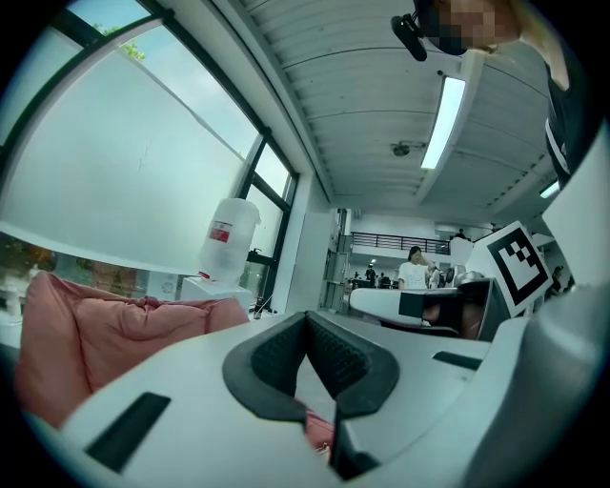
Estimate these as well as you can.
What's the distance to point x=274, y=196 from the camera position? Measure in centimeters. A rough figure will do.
189 cm

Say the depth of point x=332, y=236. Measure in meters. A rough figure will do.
2.02 m

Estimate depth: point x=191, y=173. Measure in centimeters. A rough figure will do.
92 cm

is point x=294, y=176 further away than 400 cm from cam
no

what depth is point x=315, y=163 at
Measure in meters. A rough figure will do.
2.23 m

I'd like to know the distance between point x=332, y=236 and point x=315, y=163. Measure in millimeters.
1265 mm

